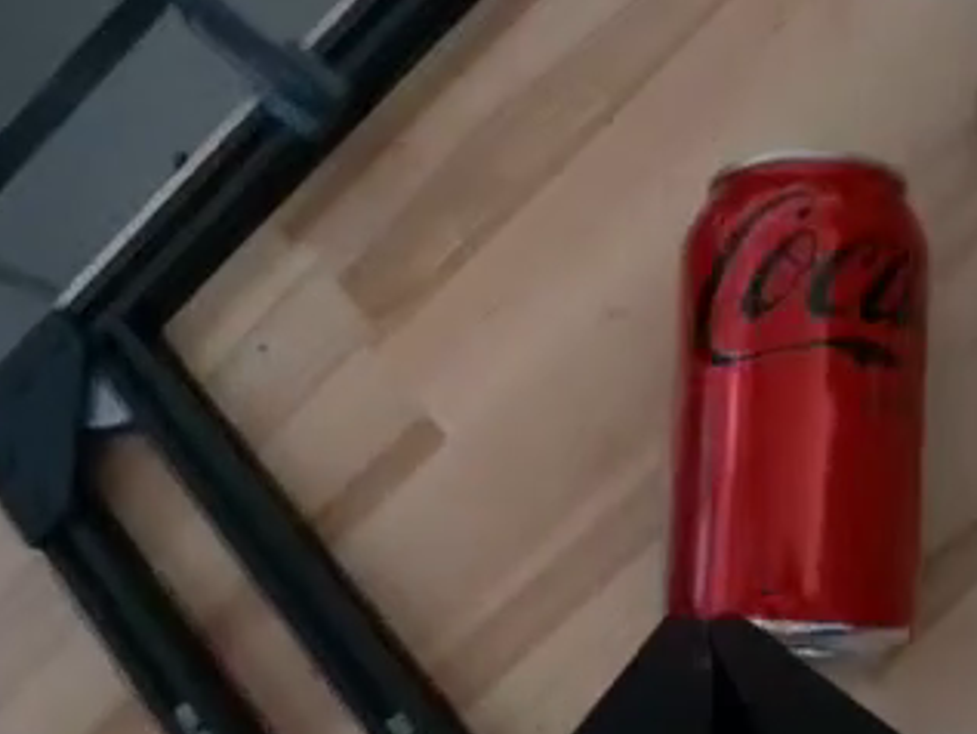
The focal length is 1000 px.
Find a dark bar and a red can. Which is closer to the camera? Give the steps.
Dark bar: at (362, 658), depth ~ 30.5 cm
Red can: at (793, 550), depth ~ 22.6 cm
Comparison: 22.6 < 30.5
Closer: red can
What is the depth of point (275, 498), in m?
0.33
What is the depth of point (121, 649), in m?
0.32
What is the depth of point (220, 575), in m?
0.34
